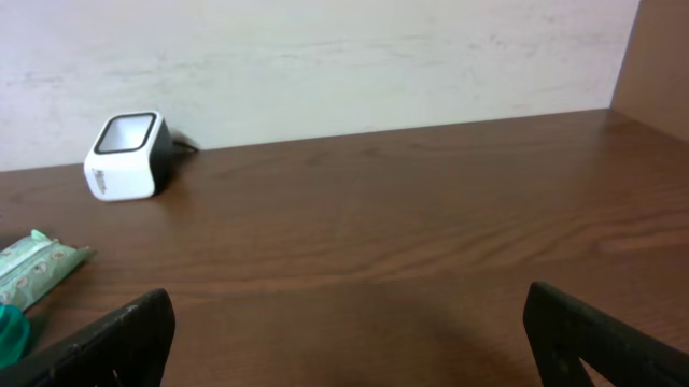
Question: Is the small packet less than 200 mm from the gripper's fingertips? Format: JSON
Answer: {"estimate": false}

